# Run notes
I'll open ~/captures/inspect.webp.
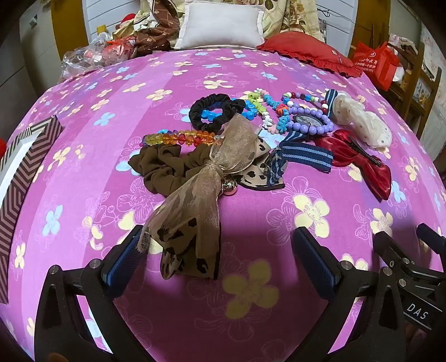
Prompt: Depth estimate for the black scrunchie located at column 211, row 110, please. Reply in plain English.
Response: It's 20.1 centimetres away.

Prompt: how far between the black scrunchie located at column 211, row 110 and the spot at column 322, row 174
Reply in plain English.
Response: ~14.7 centimetres

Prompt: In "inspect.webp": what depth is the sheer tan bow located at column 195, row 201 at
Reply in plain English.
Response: 8.9 centimetres, roughly.

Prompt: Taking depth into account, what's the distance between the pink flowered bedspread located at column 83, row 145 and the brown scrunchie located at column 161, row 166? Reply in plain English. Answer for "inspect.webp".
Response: Around 15.2 centimetres.

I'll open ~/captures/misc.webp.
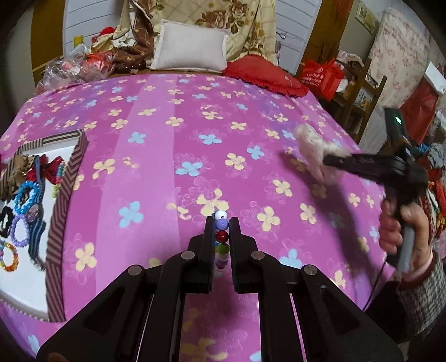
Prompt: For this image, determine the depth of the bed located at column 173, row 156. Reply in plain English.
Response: About 28.9 centimetres.

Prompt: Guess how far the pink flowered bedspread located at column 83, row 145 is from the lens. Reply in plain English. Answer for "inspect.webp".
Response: Approximately 17.3 centimetres.

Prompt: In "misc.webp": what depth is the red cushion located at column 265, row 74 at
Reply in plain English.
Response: Maybe 64.4 centimetres.

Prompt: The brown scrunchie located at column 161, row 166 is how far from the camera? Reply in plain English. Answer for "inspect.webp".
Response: Looks like 12.6 centimetres.

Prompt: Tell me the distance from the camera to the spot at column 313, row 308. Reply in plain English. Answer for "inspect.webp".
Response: 8.0 centimetres from the camera.

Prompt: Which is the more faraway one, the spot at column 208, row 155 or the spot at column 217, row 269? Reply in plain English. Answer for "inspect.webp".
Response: The spot at column 208, row 155 is farther.

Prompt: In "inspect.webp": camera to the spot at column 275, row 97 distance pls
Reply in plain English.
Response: 23.0 centimetres or so.

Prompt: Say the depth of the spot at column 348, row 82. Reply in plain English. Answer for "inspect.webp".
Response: Close to 32.3 centimetres.

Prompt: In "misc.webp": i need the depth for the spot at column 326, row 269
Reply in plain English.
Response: Roughly 20.3 centimetres from the viewpoint.

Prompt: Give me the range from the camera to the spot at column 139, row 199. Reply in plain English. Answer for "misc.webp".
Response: That's 22.4 centimetres.

